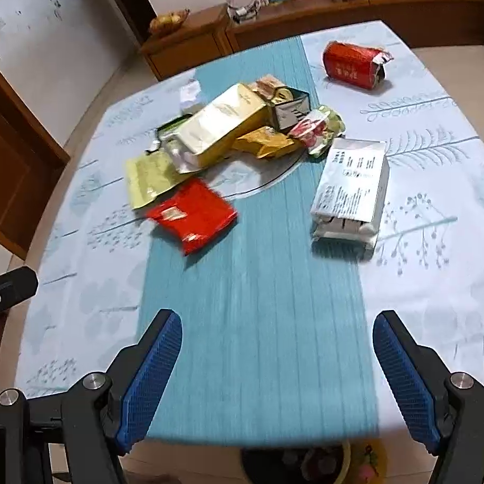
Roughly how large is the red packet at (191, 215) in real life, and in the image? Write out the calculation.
Real size ≈ 7.1 cm
Edges: (172, 231), (217, 194)
Size in the image = √((217 − 172)² + (231 − 194)²) = 58 px
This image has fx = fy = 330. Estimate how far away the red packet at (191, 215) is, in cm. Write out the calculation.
Distance = focal length × real size ÷ size in the image = 330 × 7.1 ÷ 58 = 40.4 cm
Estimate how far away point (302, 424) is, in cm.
23.5
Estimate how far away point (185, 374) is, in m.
0.280
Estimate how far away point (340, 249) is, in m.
0.315
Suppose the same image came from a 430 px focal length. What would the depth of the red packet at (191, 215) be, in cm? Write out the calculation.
Distance = focal length × real size ÷ size in the image = 430 × 7.1 ÷ 58 = 52.6 cm
